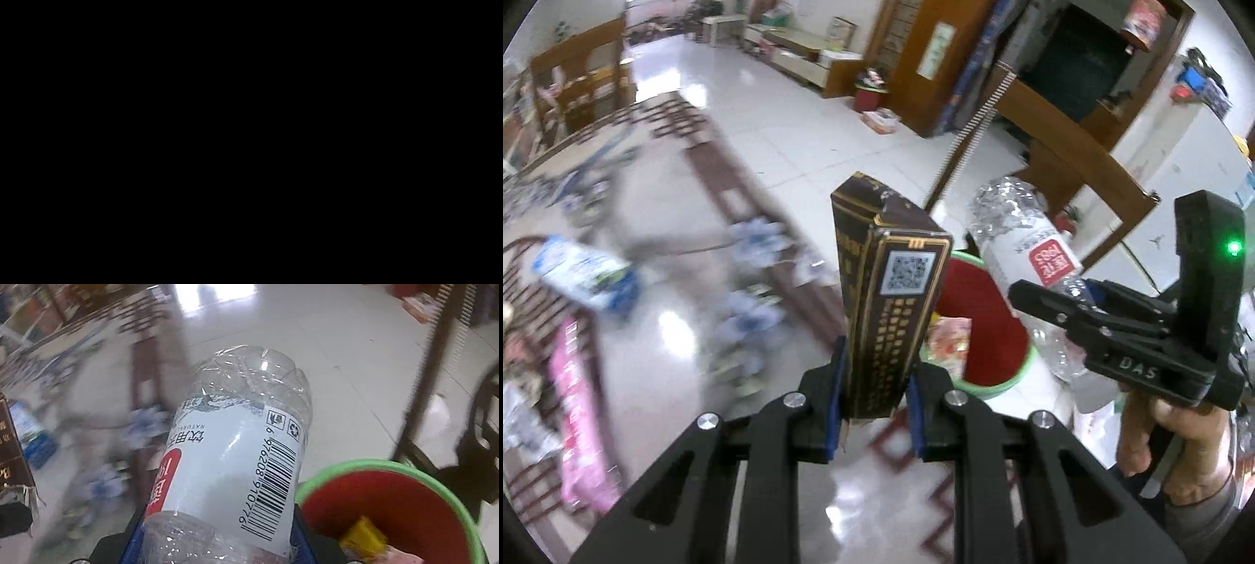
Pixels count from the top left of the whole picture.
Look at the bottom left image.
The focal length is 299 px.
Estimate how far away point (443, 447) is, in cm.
98.4
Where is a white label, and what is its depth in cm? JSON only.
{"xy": [227, 499], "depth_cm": 8.8}
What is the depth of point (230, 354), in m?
0.127
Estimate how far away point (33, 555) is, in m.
0.266
